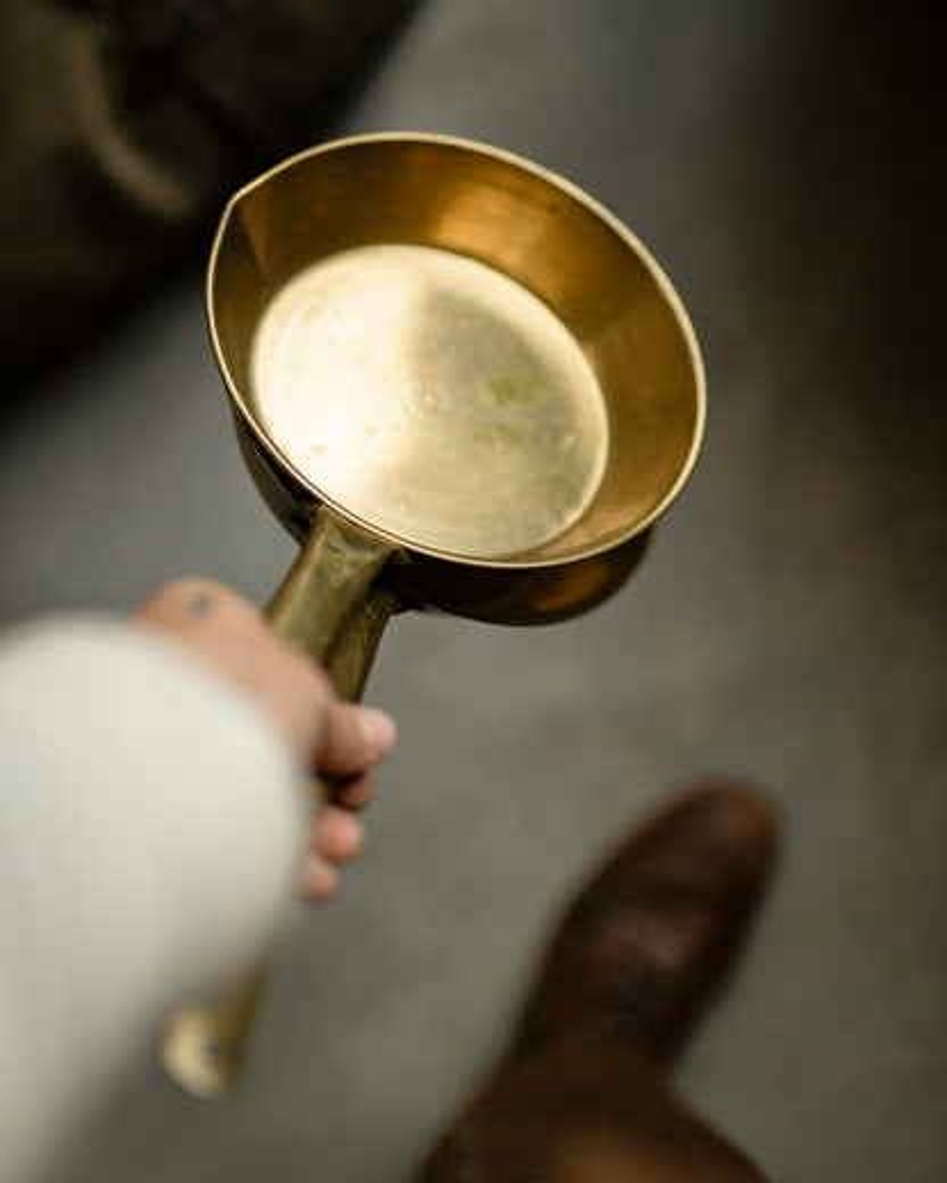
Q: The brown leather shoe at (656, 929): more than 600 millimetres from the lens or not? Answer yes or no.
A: Yes
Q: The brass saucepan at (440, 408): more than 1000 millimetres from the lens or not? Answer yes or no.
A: No
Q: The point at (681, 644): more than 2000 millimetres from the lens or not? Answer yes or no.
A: No
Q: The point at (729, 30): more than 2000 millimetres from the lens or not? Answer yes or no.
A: No
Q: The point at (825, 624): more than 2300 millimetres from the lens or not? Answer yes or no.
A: No
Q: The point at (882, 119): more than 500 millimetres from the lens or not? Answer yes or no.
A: Yes
